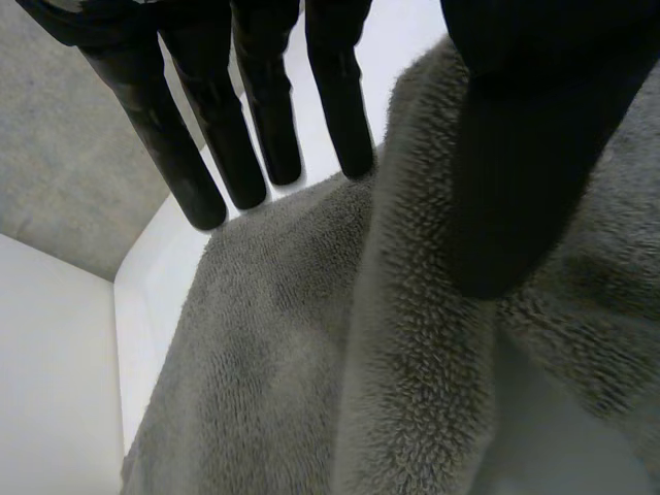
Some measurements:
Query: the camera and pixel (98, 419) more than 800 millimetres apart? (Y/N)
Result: N
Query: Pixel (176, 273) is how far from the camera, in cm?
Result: 45.4 centimetres
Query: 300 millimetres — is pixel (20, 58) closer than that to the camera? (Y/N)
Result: N
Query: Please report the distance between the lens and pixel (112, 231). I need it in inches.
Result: 24.6 inches
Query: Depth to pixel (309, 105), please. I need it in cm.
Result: 42.3 centimetres
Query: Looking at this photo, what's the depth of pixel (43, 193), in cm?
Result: 56.6 centimetres
